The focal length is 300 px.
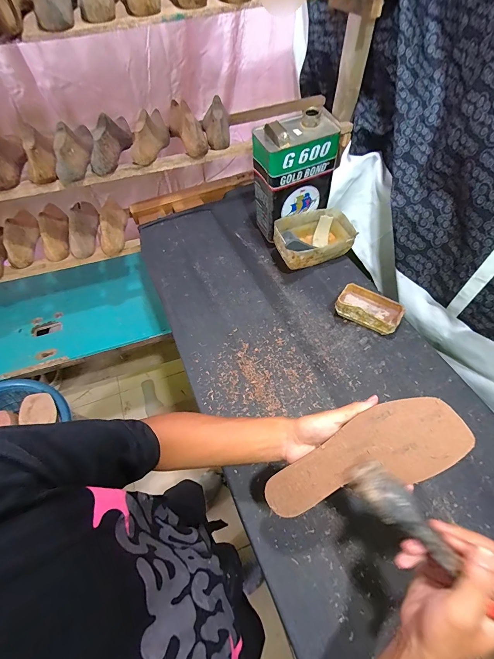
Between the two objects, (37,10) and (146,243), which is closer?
(37,10)

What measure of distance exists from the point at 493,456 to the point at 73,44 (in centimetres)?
127.4

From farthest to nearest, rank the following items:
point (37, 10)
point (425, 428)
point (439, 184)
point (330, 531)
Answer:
point (439, 184) → point (37, 10) → point (330, 531) → point (425, 428)

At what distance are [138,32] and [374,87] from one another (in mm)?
682

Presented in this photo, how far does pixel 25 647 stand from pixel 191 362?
446 millimetres

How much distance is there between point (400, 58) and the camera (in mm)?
617

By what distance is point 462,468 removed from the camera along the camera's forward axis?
49.2 cm

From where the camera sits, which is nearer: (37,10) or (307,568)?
(307,568)

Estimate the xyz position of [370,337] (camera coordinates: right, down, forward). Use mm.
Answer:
(258, 17, 629)

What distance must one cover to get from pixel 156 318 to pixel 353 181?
73.5 cm

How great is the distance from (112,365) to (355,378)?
1.116 m

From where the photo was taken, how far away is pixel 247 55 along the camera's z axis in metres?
1.097

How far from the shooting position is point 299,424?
37.3cm

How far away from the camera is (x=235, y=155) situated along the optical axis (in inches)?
48.49

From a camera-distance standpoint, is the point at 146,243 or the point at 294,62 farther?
the point at 294,62

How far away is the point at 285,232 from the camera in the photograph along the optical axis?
762 mm

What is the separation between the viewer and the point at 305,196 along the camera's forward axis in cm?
72.0

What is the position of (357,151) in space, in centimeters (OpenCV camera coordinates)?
(29.8, -48.3, 81.8)

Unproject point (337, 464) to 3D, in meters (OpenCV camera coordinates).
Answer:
(0.105, 0.157, 0.352)

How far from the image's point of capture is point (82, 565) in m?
0.221

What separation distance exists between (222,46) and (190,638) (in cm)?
147.1

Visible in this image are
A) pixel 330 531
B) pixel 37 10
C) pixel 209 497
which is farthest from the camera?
pixel 209 497

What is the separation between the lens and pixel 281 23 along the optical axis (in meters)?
1.042
